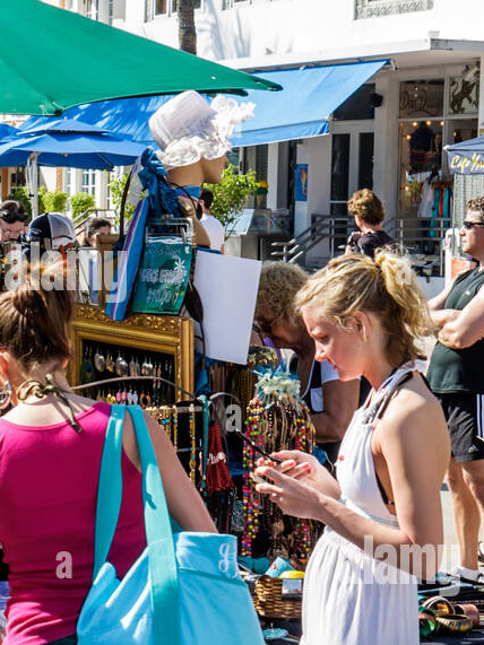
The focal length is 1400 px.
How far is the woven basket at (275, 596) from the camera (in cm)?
435.9
